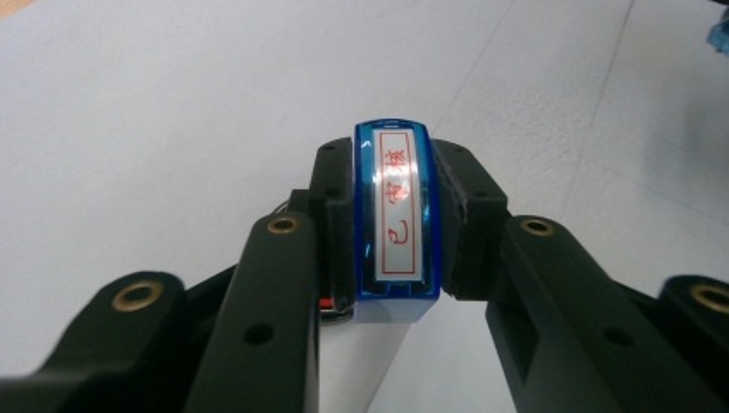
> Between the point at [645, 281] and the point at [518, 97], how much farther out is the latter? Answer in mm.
60 mm
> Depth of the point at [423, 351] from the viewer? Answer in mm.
178 mm
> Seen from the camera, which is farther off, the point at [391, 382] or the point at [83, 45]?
the point at [83, 45]
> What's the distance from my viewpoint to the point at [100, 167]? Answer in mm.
211 mm
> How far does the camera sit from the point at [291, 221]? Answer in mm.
80 mm
